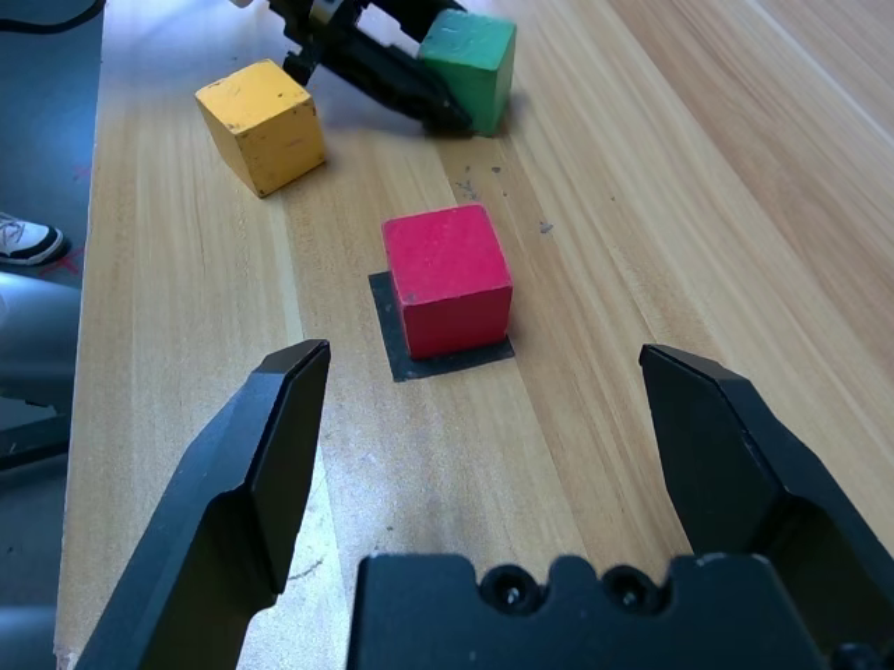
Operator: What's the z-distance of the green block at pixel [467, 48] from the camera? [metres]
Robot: Depth: 0.255 m.
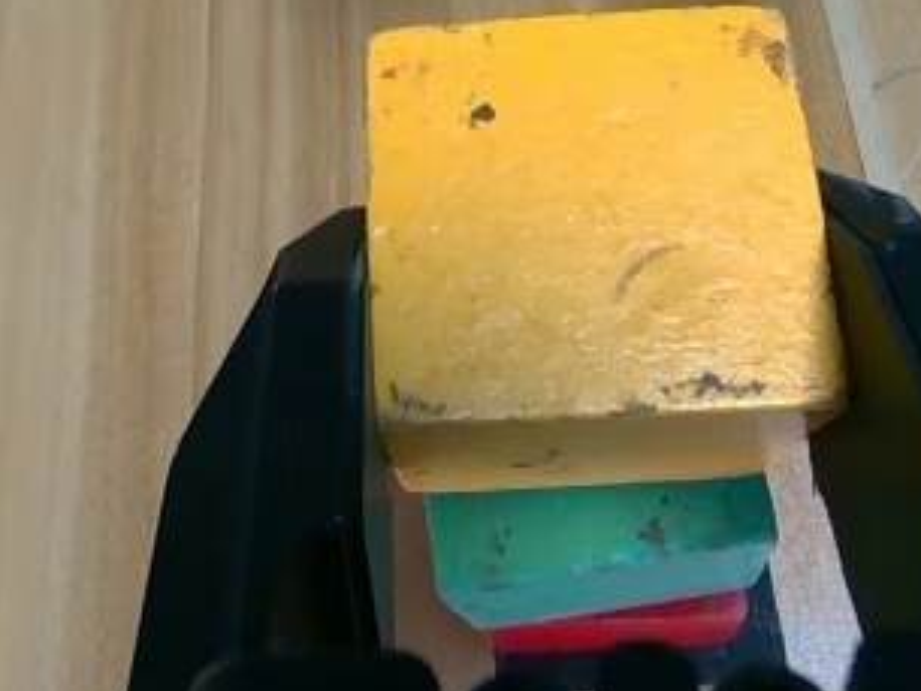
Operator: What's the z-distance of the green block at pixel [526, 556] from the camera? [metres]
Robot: Depth: 0.137 m.
